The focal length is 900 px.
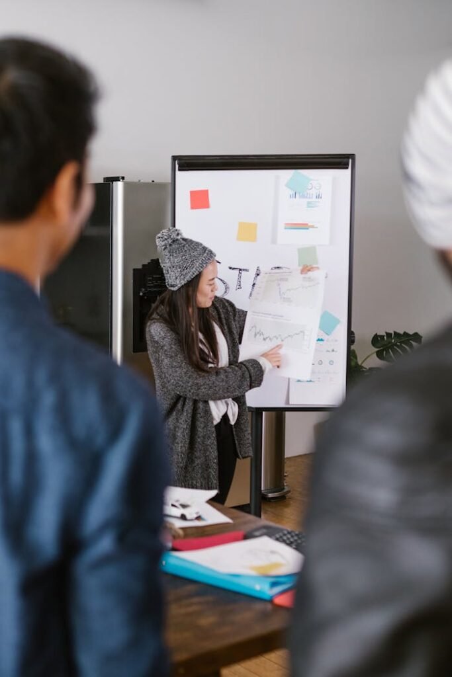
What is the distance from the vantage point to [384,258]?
6047mm

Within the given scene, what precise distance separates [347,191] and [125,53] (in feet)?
5.69

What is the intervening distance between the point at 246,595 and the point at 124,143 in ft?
11.8

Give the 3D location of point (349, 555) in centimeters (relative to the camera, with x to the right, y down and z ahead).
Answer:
(9, 15, 64)

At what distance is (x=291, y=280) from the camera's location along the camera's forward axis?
370 cm

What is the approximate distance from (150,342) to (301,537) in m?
1.49

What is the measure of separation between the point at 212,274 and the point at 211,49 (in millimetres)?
2358

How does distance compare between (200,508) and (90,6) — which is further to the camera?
(90,6)

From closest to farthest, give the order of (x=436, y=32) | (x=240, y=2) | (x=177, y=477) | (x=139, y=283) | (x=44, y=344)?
(x=44, y=344) → (x=177, y=477) → (x=139, y=283) → (x=240, y=2) → (x=436, y=32)

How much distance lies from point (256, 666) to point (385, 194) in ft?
12.2

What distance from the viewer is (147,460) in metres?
0.99

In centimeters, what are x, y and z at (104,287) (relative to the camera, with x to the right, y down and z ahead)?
(-57, -24, 423)

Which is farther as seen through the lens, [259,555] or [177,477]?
[177,477]

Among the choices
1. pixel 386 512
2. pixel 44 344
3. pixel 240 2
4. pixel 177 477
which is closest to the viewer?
pixel 386 512

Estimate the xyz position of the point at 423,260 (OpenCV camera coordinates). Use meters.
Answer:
(1.37, -0.54, 6.27)

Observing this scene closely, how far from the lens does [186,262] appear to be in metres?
3.22

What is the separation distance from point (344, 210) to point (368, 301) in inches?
92.7

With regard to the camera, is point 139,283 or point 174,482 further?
point 139,283

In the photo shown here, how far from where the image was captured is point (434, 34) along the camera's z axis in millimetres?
6246

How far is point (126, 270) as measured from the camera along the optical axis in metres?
4.18

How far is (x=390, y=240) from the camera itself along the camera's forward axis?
19.9 feet

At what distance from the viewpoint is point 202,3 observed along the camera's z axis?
509cm

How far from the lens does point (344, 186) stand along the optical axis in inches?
146
